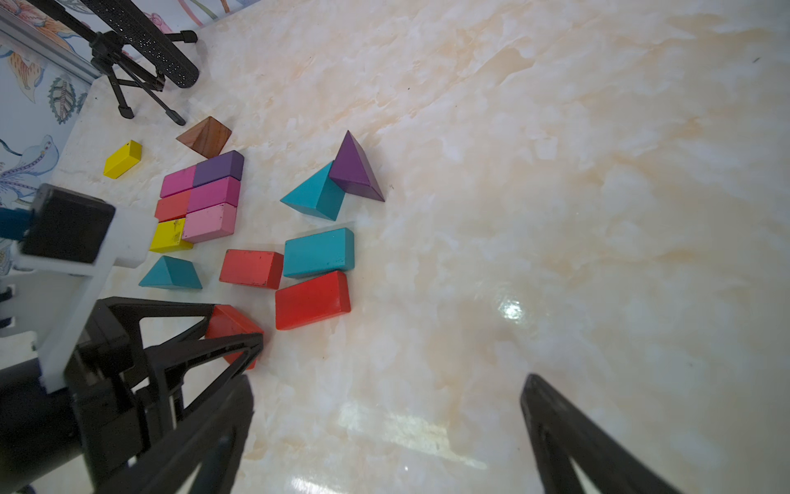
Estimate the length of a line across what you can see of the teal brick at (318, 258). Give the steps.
Real span ~ 3.2 cm
Edge pixels: (315, 234), (321, 274)
Span in pixels = sqrt((321 - 315)**2 + (274 - 234)**2) = 40 px
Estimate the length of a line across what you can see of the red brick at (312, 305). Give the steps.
Real span ~ 3.1 cm
Edge pixels: (305, 281), (317, 321)
Span in pixels = sqrt((317 - 305)**2 + (321 - 281)**2) = 42 px
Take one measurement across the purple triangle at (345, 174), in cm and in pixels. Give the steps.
Real span ~ 3.1 cm
Edge pixels: (333, 180), (369, 164)
Span in pixels = sqrt((369 - 333)**2 + (180 - 164)**2) = 39 px
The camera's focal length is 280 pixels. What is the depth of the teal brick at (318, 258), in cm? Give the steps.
Distance = focal length * real span / span in pixels = 280 * 3.2 / 40 = 22.4 cm
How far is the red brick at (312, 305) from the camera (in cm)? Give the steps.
Distance = focal length * real span / span in pixels = 280 * 3.1 / 42 = 20.7 cm
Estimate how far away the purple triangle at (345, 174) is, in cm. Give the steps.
Distance = focal length * real span / span in pixels = 280 * 3.1 / 39 = 22.3 cm
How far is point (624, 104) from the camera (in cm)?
18.3
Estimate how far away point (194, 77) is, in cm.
41.6
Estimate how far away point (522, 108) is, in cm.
20.9
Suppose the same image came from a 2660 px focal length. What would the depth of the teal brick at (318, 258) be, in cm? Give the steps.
Distance = focal length * real span / span in pixels = 2660 * 3.2 / 40 = 212.8 cm
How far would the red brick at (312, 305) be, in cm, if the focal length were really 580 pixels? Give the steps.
Distance = focal length * real span / span in pixels = 580 * 3.1 / 42 = 42.8 cm
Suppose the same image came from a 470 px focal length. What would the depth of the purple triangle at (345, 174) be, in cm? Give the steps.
Distance = focal length * real span / span in pixels = 470 * 3.1 / 39 = 37.4 cm
